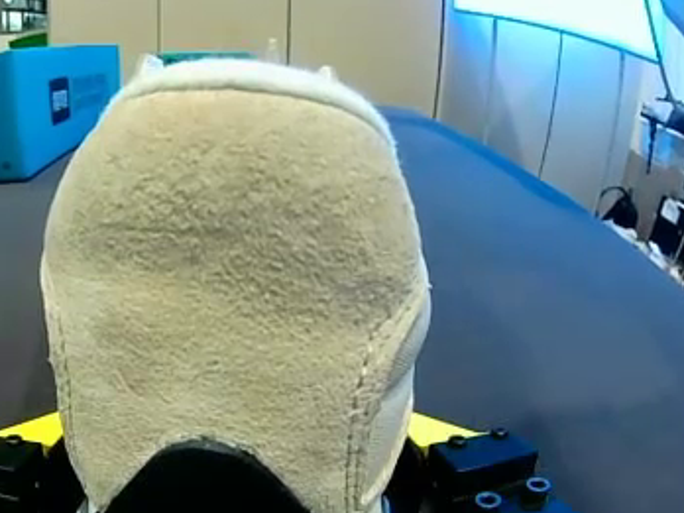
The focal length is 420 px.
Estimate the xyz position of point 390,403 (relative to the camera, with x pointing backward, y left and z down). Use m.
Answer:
(-0.073, -0.010, 0.027)

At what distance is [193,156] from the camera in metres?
0.055

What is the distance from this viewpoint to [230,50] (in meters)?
2.058

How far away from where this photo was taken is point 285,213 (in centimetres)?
6.0

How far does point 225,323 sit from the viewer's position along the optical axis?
60 mm

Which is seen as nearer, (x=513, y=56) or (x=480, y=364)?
(x=480, y=364)

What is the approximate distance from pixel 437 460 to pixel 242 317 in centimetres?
5.4

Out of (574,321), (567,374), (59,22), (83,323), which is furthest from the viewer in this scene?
(59,22)

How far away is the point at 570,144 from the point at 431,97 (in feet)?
3.387

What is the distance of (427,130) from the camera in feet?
2.427

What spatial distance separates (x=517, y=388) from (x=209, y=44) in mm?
2388

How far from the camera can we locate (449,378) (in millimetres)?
179

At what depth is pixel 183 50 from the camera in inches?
81.22

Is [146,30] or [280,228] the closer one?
[280,228]

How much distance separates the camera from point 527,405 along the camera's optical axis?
16.7cm

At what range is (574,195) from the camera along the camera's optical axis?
8.144 ft

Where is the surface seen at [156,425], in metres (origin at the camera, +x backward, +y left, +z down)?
(-0.059, 0.029, 0.028)

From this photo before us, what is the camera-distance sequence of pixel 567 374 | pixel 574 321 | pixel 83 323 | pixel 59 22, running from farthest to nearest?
pixel 59 22 → pixel 574 321 → pixel 567 374 → pixel 83 323

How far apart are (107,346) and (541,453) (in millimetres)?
163

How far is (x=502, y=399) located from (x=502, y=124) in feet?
7.719

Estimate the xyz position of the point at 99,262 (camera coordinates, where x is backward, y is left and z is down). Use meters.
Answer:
(-0.057, 0.038, 0.001)

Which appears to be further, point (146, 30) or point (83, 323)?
point (146, 30)
